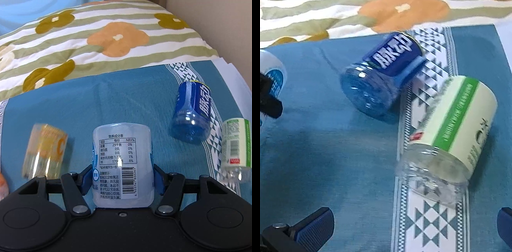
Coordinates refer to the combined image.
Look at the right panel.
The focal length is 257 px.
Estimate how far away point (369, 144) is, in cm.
27.6
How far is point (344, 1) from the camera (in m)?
0.765
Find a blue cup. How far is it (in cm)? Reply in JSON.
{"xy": [382, 76], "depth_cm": 24.9}
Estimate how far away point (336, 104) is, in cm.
30.7
